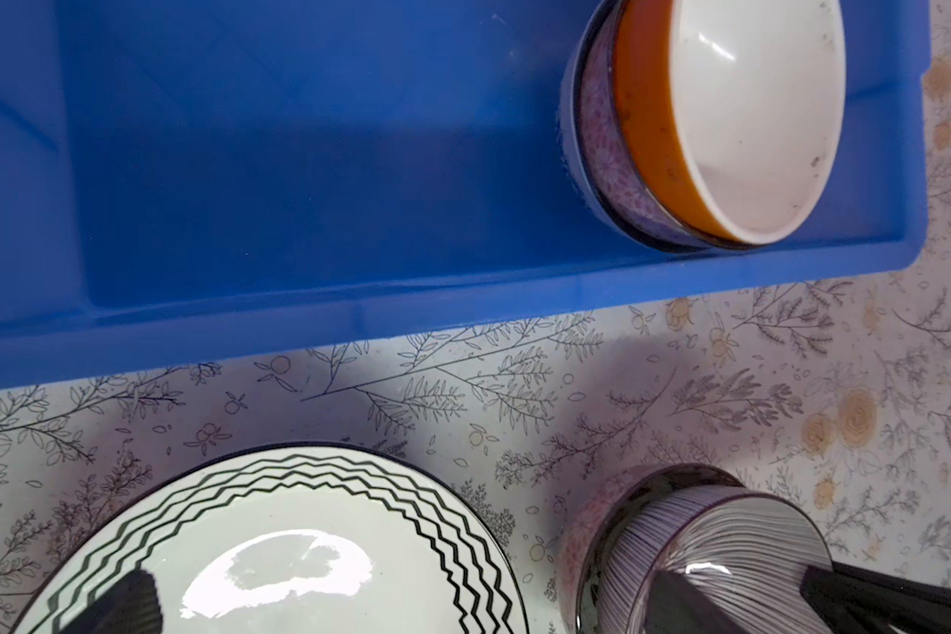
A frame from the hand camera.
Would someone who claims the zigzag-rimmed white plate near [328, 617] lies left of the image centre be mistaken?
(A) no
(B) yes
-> (A) no
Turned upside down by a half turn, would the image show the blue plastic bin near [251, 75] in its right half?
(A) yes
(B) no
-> (A) yes
